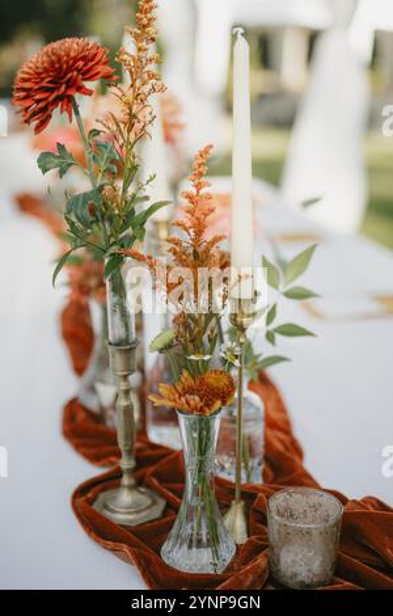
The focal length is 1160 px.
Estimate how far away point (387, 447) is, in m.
1.319
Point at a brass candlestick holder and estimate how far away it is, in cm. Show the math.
Location: (237, 505)
Edges: (237, 544), (243, 300)
Size in the image = √((243 - 237)² + (544 - 300)²) = 244 px
Real size ≈ 23.4 cm
Depth = focal length · real size / size in the image = 1160 · 23.4 / 244 = 111.2 cm
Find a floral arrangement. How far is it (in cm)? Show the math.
Location: (193, 303)
Edges: (193, 410), (198, 154)
Size in the image = √((198 - 193)² + (410 - 154)²) = 256 px
Real size ≈ 22.6 cm
Depth = focal length · real size / size in the image = 1160 · 22.6 / 256 = 102.4 cm
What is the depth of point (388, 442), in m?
1.337
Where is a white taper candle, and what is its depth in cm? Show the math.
Location: (241, 164)
Edges: (239, 28), (244, 298)
Size in the image = √((244 - 239)² + (298 - 28)²) = 270 px
Real size ≈ 23.5 cm
Depth = focal length · real size / size in the image = 1160 · 23.5 / 270 = 101.0 cm
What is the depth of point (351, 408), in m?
1.437
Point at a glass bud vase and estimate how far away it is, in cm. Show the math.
Location: (198, 505)
Edges: (198, 572), (199, 416)
Size in the image = √((199 - 198)² + (572 - 416)²) = 156 px
Real size ≈ 14.3 cm
Depth = focal length · real size / size in the image = 1160 · 14.3 / 156 = 106.3 cm
